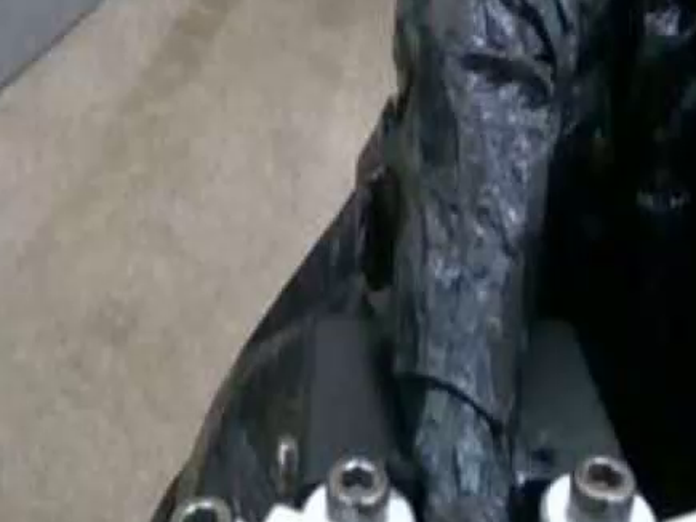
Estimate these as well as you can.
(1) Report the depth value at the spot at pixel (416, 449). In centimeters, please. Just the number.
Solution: 9.7
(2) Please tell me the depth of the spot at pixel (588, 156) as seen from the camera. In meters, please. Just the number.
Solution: 0.168
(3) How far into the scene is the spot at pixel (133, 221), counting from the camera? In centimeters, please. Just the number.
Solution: 67.6
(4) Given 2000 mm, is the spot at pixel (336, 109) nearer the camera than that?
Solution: Yes.
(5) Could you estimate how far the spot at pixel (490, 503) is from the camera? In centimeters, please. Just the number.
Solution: 9.3
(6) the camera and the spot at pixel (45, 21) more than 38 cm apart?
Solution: Yes.
